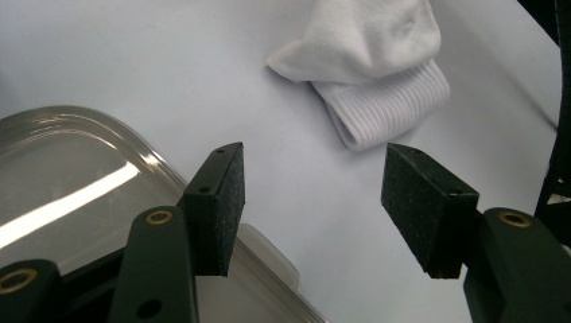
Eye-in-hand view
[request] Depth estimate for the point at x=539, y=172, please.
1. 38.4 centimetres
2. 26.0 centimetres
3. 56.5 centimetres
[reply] 2
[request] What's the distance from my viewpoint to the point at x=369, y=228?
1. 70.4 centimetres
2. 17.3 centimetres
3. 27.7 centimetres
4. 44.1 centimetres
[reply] 2
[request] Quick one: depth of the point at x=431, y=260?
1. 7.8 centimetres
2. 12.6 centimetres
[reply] 1
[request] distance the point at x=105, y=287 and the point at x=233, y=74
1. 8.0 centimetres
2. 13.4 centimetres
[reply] 2
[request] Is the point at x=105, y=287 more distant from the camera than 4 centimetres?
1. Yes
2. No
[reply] 1
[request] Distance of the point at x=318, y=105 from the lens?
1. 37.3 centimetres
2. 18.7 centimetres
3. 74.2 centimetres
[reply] 2
